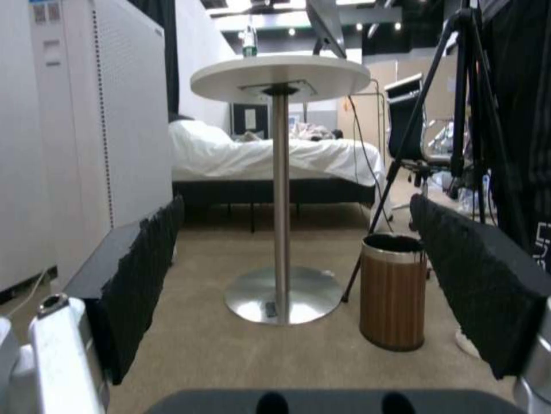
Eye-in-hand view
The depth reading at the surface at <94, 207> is 121 centimeters.
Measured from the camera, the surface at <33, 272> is 154 centimeters away.
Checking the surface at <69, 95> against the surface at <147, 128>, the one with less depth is the surface at <69, 95>.
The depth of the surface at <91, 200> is 121 centimeters.
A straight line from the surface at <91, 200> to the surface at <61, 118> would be 28 centimeters long.
